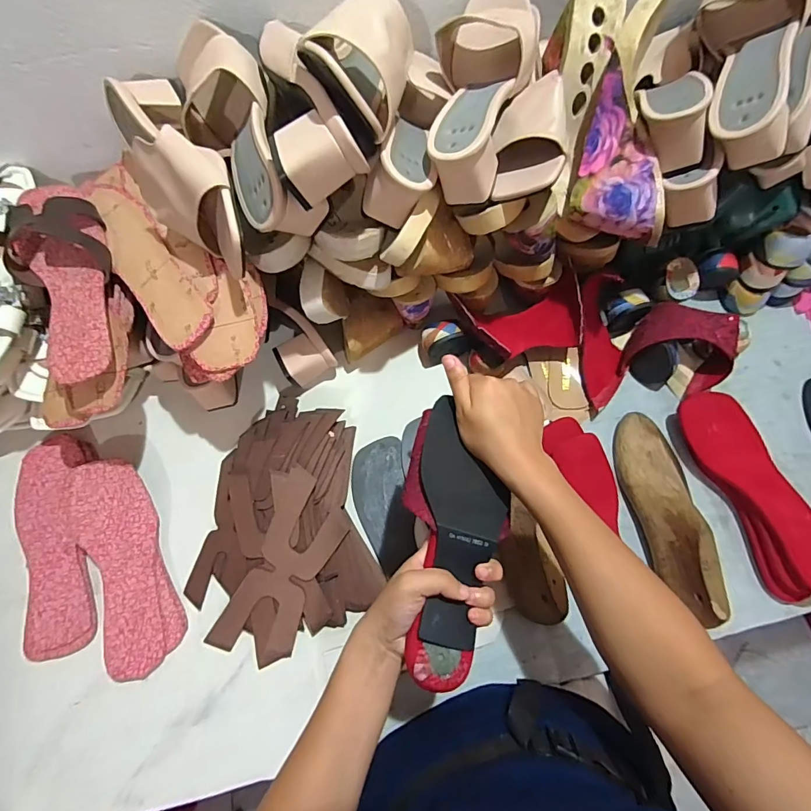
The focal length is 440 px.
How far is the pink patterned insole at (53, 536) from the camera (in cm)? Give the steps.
Edge pixels: (54, 434), (56, 659)
True size ≈ 26.4 cm
Apparent size = √((56 − 54)² + (659 − 434)²) = 225 px
Distance from the camera = focal length × true size ÷ apparent size = 440 × 26.4 ÷ 225 = 51.6 cm
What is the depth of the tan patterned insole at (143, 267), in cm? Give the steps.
Edge pixels: (91, 185), (201, 339)
True size ≈ 19.4 cm
Apparent size = √((201 − 91)² + (339 − 185)²) = 189 px
Distance from the camera = focal length × true size ÷ apparent size = 440 × 19.4 ÷ 189 = 45.2 cm
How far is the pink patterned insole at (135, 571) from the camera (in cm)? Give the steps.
Edge pixels: (96, 459), (149, 676)
True size ≈ 25.5 cm
Apparent size = √((149 − 96)² + (676 − 459)²) = 223 px
Distance from the camera = focal length × true size ÷ apparent size = 440 × 25.5 ÷ 223 = 50.3 cm
